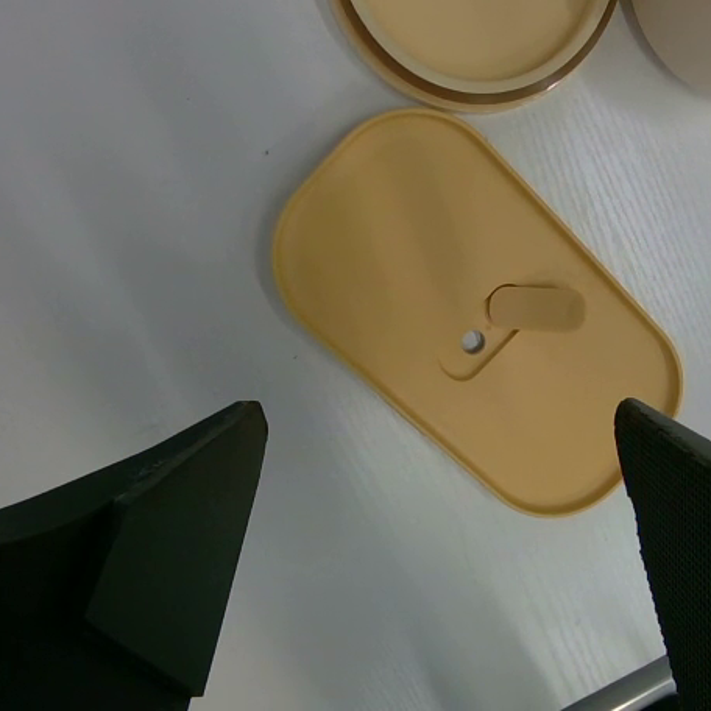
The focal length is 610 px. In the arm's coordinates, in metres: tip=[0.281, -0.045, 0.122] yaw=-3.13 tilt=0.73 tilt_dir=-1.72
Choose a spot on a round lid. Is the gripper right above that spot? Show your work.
Round lid: at (470, 36)
Going straight down, the gripper lands at: (400, 345)
Offset right in the picture ~ 0.027 m
Offset up in the picture ~ 0.120 m
Picture right, in the arm's axes = (cos(yaw), sin(yaw)) = (cos(-3.13), sin(-3.13)) = (-1.000, -0.012)
Picture up, in the arm's axes = (-sin(yaw), cos(yaw)) = (0.012, -1.000)
Move = offset right * picture right + offset up * picture up = 0.027 * (-1.000, -0.012) + 0.120 * (0.012, -1.000) = (-0.026, -0.120) m
New position = tip + move = (0.281, -0.045) + (-0.026, -0.120) = (0.255, -0.165) m
Distance to move = sqrt((-0.026)**2 + (-0.120)**2) = 0.123 m
Lined up (within 0.02 m)? 0.123 >= 0.02, so no
